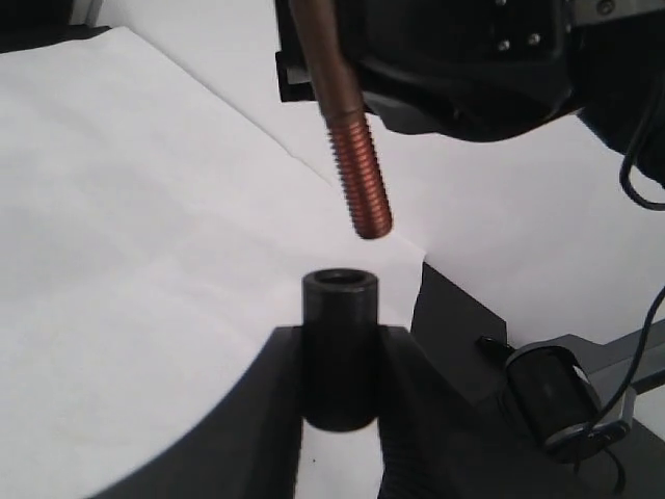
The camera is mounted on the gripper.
### I'd like to know the distance between the spot at (400, 383) and the sleeve at (338, 306). Answer in millimetres. Leave out the unit.
22

### I'd like to know the distance between the spot at (520, 245) and the spot at (27, 337). Answer in millimetres. Leave out the unit.
646

### I'd like to know the distance between the spot at (196, 95) and the spot at (579, 143). Answer in millimetres. Leave out the unit.
555

### I'd like to know the distance between the spot at (268, 232) and the spot at (360, 471). Answer in millimetres. Leave out the unit.
301

### The spot at (579, 143): less than 1000 millimeters from camera? True or false?
true

### Tell me if the sleeve at (338, 306) is nearer to the camera than 300 millimeters. True or false?
true

